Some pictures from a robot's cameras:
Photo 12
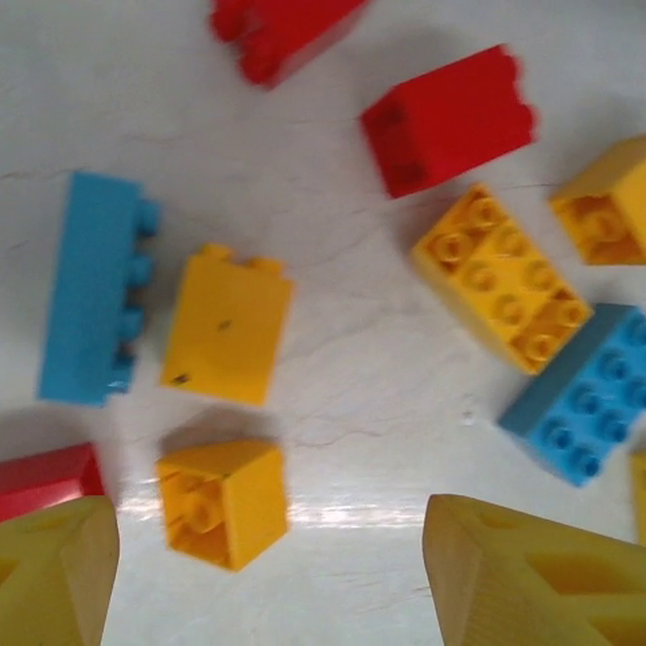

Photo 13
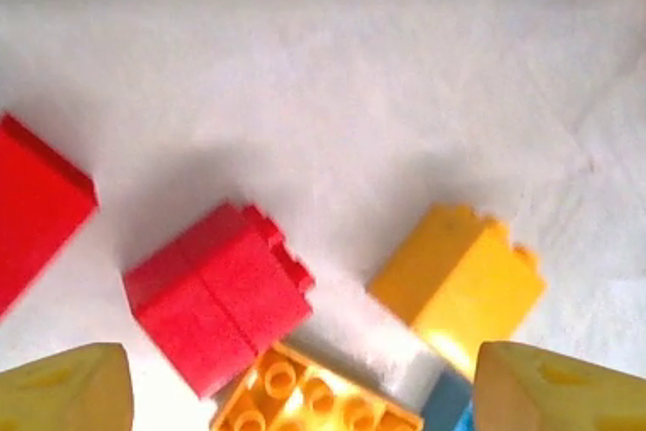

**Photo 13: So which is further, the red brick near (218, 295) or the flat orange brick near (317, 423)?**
The flat orange brick

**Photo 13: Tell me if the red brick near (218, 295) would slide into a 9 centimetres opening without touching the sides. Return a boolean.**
True

